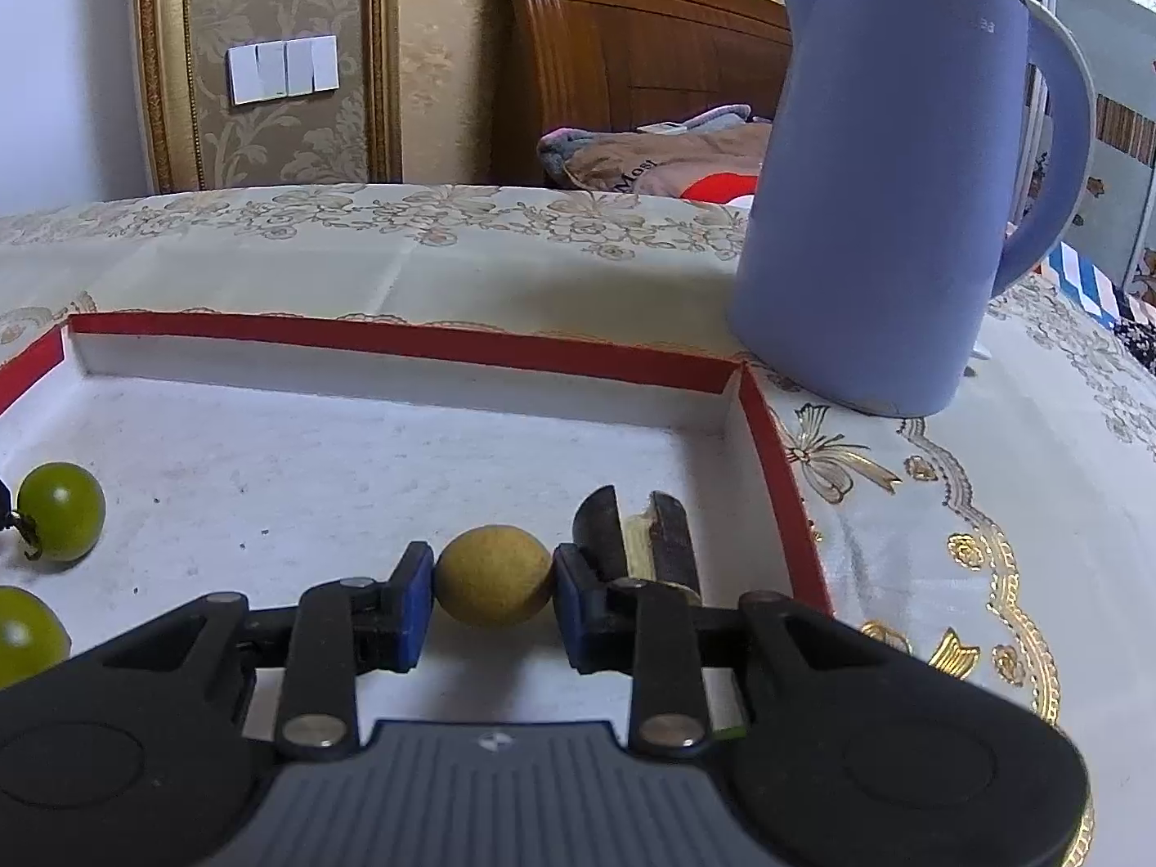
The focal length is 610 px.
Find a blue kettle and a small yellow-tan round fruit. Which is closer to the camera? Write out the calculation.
Blue kettle: pixel (875, 256), depth ≈ 23.3 cm
Small yellow-tan round fruit: pixel (494, 573), depth ≈ 12.7 cm
Depths: 12.7 < 23.3
Closer to the camera: small yellow-tan round fruit
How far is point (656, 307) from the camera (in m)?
0.336
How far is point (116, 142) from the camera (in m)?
0.743
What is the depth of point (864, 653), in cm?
6.7
